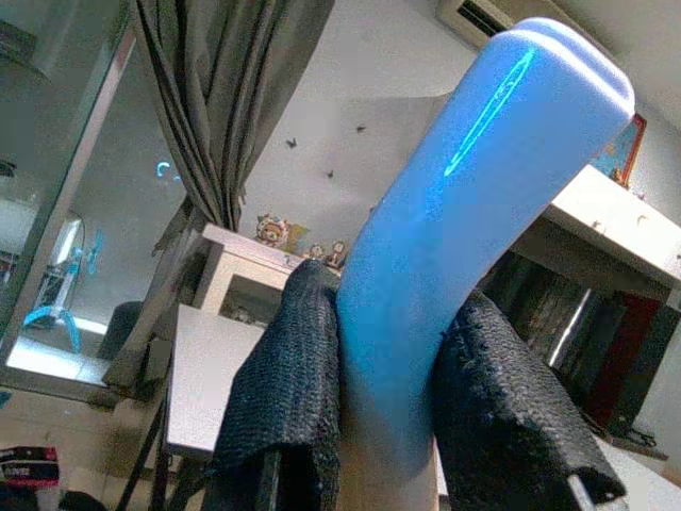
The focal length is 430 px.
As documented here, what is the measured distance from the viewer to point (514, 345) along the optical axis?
6.7cm

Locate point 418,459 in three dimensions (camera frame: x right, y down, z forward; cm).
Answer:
(1.4, 3.8, 7.8)

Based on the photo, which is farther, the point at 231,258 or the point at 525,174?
the point at 231,258

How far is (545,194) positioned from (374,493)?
0.061 metres

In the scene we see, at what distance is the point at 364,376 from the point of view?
2.91 inches

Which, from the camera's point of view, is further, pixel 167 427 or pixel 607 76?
pixel 167 427

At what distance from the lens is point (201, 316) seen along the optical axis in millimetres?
986

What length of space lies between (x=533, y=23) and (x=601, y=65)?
0.49 inches

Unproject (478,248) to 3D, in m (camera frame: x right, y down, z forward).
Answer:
(0.022, -0.001, 0.069)

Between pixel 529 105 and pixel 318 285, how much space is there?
0.153 ft

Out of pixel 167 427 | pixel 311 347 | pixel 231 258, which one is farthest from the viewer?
pixel 231 258

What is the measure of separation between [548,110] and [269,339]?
0.055 m

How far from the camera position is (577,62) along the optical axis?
6.4cm

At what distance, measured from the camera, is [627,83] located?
2.74 inches

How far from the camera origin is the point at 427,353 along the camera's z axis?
72 mm

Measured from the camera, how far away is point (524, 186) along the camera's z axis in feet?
0.221

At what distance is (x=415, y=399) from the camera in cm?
7.4

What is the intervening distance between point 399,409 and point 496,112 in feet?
0.168

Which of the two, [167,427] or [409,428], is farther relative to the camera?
[167,427]

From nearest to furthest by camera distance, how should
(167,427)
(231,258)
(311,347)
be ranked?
(311,347)
(167,427)
(231,258)

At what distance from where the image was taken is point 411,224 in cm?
6.9

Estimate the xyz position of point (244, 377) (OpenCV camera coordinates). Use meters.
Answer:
(-0.014, 0.018, 0.063)
